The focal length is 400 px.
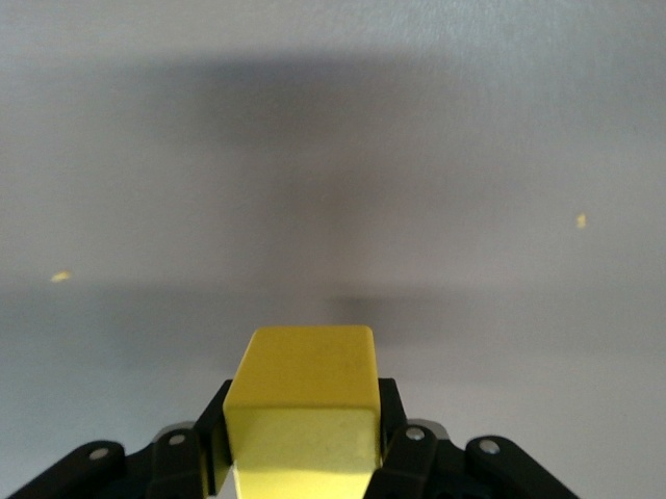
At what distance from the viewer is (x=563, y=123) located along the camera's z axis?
0.485 feet

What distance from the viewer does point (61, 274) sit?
0.20m

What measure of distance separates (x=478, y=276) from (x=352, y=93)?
0.10 metres

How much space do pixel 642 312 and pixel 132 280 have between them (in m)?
0.24

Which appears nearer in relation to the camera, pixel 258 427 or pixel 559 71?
pixel 258 427

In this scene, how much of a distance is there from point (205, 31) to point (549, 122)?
0.13m

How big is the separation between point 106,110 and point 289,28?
8.3cm

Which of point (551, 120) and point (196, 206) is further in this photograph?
point (196, 206)

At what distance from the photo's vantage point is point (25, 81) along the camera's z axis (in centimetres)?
16.2

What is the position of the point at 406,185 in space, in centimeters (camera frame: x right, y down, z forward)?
(2.9, -2.7, 16.4)

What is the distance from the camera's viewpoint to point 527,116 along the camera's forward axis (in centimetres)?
14.8

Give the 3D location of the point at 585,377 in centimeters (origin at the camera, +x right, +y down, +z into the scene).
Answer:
(12.4, 6.3, 19.9)

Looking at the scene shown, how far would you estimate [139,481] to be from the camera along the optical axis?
0.10 meters

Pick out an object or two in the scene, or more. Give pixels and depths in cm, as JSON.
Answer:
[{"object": "block", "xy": [303, 399], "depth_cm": 12.0}]

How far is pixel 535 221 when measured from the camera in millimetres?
166

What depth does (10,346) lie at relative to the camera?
231 mm

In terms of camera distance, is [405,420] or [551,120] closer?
[405,420]

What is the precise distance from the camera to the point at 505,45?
138mm
